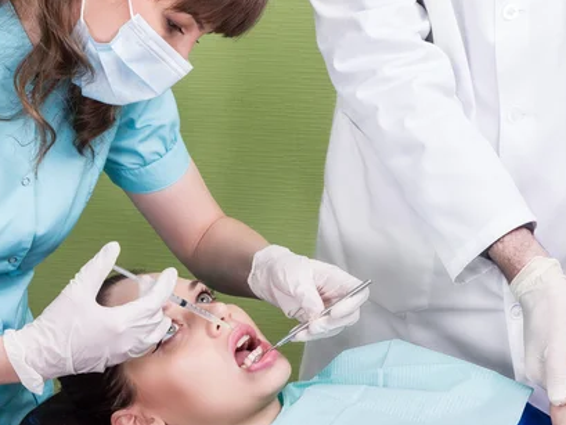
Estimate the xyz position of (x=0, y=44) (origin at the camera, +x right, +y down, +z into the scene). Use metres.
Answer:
(-0.42, -0.25, 1.48)

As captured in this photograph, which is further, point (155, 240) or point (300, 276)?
point (155, 240)

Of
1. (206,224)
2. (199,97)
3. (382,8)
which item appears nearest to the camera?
(382,8)

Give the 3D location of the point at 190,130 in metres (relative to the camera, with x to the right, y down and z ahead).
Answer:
(-0.23, -0.20, 2.43)

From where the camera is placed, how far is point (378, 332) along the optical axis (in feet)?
5.84

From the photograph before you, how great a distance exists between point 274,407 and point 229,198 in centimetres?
89

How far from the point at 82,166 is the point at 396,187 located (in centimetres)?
52

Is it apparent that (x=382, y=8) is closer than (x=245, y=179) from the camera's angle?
Yes

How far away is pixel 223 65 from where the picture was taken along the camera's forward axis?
2.36 metres

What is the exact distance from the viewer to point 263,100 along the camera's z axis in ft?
7.73

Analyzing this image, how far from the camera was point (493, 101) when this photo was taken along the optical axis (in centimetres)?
156

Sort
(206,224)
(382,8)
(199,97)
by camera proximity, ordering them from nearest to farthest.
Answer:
(382,8) → (206,224) → (199,97)

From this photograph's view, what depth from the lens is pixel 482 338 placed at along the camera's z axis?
166 centimetres

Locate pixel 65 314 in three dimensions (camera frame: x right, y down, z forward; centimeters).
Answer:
(-30, 14, 139)

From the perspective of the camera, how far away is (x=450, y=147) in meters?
1.43

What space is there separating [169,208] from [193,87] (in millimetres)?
655

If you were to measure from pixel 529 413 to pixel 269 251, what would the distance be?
51 cm

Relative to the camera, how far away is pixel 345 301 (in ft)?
5.21

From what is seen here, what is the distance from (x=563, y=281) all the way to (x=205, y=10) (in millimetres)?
643

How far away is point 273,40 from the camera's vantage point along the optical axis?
2.32m

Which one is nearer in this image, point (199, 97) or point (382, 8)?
point (382, 8)

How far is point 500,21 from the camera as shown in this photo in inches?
59.4

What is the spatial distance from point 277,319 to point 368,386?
920 millimetres
